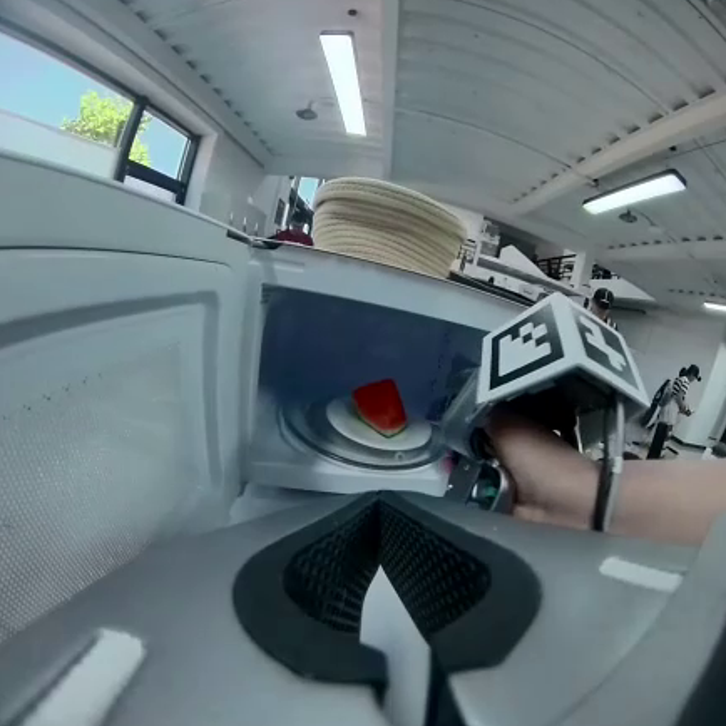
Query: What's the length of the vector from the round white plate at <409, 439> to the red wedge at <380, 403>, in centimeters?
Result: The distance is about 6.2cm.
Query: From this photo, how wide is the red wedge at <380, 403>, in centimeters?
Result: Approximately 6.1cm.
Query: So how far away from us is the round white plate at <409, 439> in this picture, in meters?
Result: I'd estimate 0.337m.
